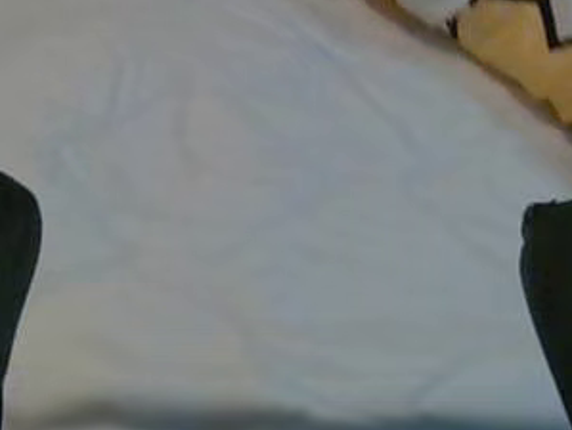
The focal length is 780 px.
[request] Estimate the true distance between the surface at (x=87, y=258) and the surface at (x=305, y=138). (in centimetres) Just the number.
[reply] 13.4
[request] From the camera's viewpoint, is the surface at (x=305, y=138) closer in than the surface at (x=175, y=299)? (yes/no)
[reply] no
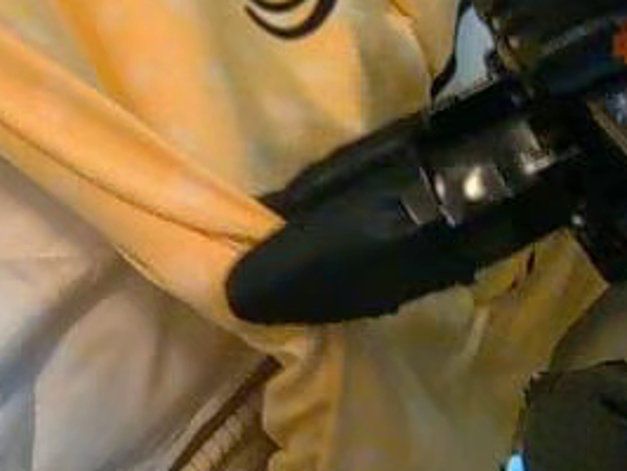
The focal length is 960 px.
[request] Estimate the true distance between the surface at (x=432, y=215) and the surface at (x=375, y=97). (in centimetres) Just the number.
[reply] 14.6
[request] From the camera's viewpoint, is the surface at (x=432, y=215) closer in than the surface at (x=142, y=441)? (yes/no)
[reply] yes
